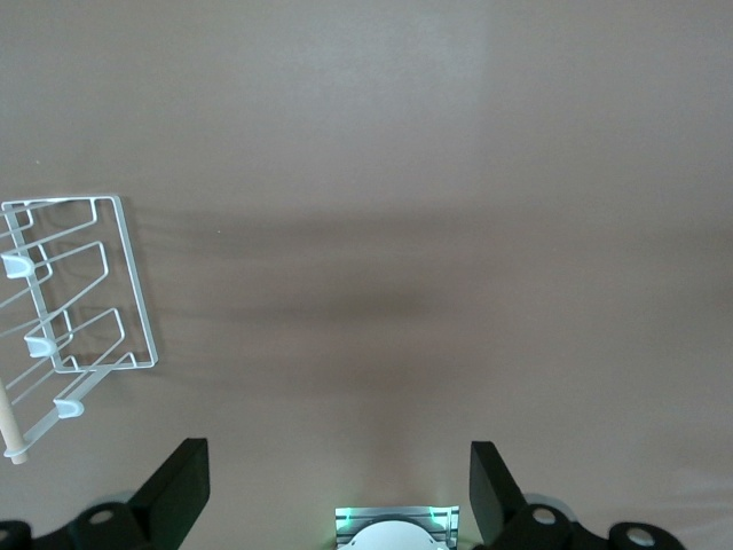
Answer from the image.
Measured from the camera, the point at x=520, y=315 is 59.3 centimetres away.
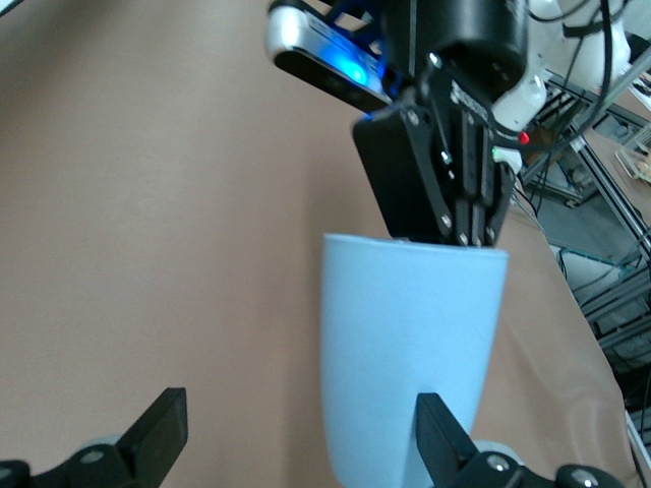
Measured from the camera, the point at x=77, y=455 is 10.4 centimetres away.
